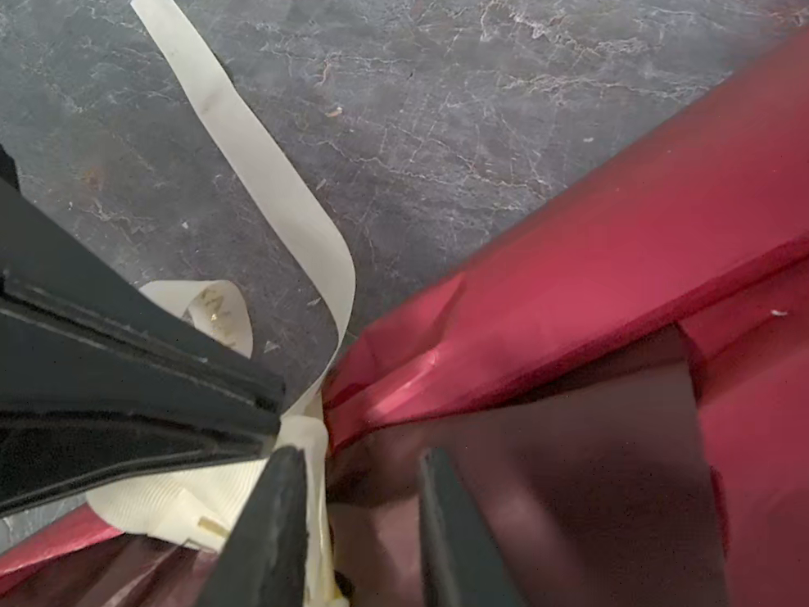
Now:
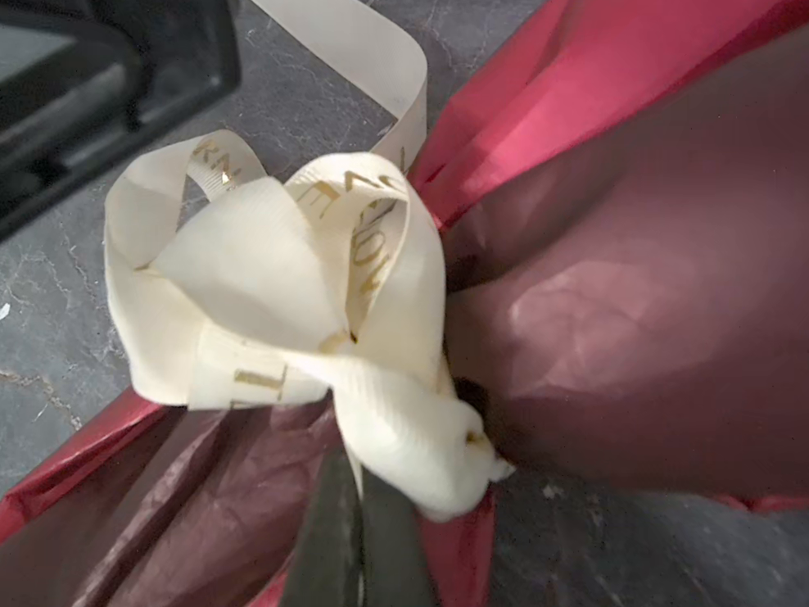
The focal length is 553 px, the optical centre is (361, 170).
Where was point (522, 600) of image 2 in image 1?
out of view
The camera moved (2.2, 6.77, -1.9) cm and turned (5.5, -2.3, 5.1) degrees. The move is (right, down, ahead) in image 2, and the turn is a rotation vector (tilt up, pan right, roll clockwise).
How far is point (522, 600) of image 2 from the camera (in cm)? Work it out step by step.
Match in image 1: out of view, so can't triangulate
Depth ≈ 11.5 cm
